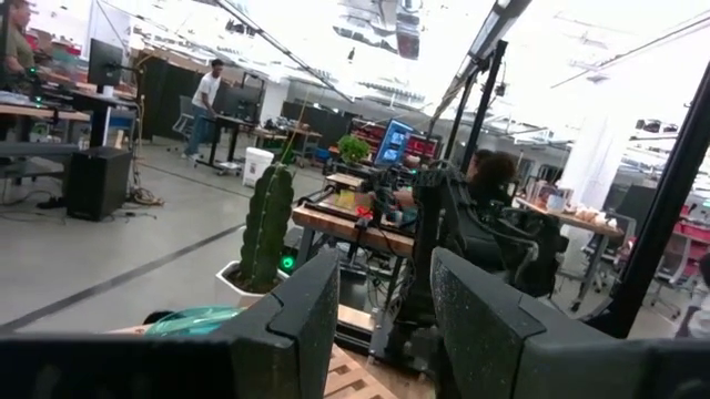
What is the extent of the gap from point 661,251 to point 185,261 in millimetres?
3067

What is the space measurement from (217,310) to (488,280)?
0.442 meters

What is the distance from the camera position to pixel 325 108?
557.9cm

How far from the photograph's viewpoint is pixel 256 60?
556.9 cm

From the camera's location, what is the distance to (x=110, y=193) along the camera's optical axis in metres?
3.377

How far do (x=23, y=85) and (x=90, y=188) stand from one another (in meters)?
1.101

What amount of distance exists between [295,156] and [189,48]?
92.20 inches

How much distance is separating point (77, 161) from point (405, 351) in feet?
11.978

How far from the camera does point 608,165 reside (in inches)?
175.93

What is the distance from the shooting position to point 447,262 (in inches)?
3.71

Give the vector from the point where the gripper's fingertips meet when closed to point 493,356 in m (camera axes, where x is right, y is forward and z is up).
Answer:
(0.016, -0.041, -0.011)

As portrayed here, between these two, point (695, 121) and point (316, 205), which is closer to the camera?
point (695, 121)

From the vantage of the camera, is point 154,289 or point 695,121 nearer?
point 695,121

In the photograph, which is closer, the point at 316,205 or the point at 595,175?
the point at 316,205

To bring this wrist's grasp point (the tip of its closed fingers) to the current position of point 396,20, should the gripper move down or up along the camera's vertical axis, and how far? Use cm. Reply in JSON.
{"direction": "up", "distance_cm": 247.9}

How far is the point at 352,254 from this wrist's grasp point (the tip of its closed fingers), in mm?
2965

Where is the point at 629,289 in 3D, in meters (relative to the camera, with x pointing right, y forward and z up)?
(0.496, 0.647, -0.160)

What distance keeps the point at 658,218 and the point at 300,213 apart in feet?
5.075

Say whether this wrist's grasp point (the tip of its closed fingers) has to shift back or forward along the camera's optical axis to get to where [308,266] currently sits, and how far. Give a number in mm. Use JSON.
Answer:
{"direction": "back", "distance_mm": 21}

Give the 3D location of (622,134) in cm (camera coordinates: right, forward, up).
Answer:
(330.8, 442.4, 84.3)

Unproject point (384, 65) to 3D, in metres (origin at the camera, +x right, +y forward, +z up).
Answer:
(0.403, 5.327, 2.028)

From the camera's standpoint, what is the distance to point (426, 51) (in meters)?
5.208

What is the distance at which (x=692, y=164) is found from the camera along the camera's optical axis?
1.937ft

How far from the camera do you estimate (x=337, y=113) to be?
5551 mm

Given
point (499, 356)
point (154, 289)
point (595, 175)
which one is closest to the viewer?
point (499, 356)

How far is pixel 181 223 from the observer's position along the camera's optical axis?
12.137ft

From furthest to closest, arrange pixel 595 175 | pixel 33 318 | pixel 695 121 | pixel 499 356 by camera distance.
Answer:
1. pixel 595 175
2. pixel 33 318
3. pixel 695 121
4. pixel 499 356
